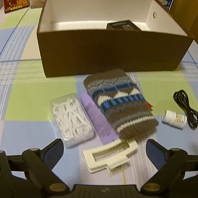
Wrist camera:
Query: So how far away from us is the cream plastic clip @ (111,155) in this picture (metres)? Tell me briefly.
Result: The range from the camera to the cream plastic clip @ (111,155) is 0.257 metres.
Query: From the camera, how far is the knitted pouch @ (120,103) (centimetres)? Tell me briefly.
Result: The depth of the knitted pouch @ (120,103) is 25.8 centimetres.
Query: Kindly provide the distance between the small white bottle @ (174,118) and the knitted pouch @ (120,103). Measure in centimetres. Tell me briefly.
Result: The estimated distance from the knitted pouch @ (120,103) to the small white bottle @ (174,118) is 11.9 centimetres.
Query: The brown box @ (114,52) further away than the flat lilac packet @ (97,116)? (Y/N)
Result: Y
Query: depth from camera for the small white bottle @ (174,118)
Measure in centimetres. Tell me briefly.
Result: The camera is separated from the small white bottle @ (174,118) by 28.6 centimetres.
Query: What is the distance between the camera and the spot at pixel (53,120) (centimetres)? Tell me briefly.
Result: The distance from the camera to the spot at pixel (53,120) is 28.9 centimetres.
